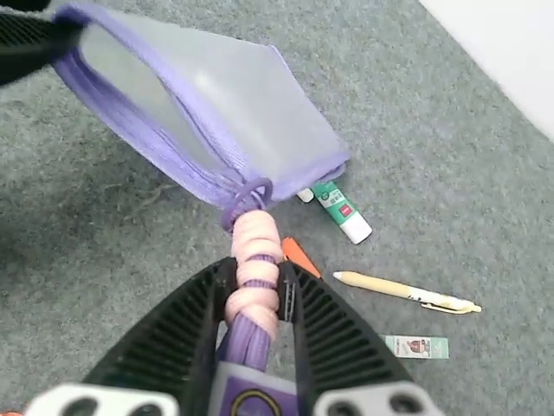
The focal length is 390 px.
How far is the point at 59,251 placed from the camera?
10.45 inches

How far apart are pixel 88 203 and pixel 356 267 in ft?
0.699

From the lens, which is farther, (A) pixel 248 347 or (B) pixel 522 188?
(B) pixel 522 188

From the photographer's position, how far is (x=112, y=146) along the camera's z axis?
0.297 metres

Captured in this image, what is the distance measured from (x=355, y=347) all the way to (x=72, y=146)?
0.272 metres

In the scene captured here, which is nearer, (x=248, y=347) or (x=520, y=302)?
(x=248, y=347)

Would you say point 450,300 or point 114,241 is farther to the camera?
point 450,300

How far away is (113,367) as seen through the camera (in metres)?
0.080

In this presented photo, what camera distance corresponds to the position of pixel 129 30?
161 millimetres

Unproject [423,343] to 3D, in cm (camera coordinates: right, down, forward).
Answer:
(10.9, 10.7, 31.0)

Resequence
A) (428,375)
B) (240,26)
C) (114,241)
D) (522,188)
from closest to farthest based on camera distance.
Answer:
(114,241) → (428,375) → (240,26) → (522,188)

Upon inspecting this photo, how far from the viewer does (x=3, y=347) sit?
24.1 centimetres

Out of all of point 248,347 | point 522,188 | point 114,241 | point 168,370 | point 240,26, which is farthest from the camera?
point 522,188

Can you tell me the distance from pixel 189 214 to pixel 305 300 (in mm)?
204

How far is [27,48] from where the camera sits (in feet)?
0.502

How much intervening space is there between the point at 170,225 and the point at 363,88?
23.3 centimetres

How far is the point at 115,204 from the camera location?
0.285 meters

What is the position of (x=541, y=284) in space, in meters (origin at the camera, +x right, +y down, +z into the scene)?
(0.251, 0.075, 0.385)

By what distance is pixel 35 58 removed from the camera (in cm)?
15.7

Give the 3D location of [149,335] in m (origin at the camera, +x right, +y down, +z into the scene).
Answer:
(-0.032, 0.029, 0.091)

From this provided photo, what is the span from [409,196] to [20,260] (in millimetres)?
314

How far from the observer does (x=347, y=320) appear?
0.102 m

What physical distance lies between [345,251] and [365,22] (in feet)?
0.826
